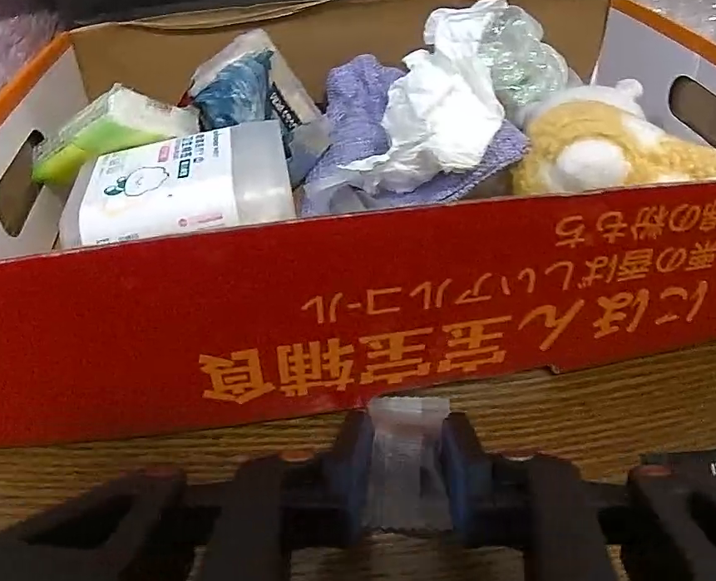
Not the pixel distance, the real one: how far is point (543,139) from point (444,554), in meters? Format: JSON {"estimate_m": 0.143}
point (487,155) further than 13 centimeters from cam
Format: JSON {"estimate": true}
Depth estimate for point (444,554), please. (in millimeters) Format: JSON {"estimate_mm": 145}
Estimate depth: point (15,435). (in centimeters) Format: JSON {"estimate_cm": 16.8}
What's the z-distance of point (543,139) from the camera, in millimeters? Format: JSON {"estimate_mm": 208}
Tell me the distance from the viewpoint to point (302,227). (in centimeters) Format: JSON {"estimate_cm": 13.4}
